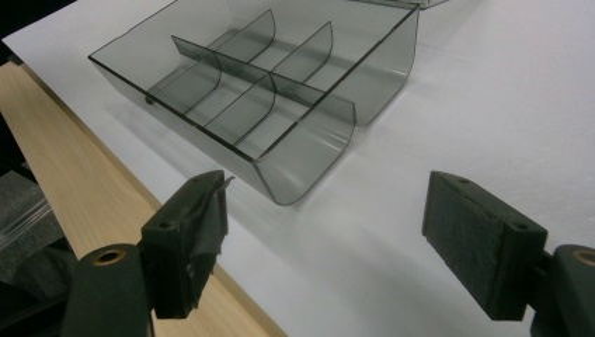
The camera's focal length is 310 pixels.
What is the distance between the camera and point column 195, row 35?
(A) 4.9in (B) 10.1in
(B)
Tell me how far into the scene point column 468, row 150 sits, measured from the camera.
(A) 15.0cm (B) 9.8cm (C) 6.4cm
(A)
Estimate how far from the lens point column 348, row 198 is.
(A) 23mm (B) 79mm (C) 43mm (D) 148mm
(D)
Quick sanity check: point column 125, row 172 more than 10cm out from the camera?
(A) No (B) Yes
(B)
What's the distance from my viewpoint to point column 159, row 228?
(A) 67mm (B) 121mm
(A)
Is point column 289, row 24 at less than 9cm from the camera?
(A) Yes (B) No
(B)
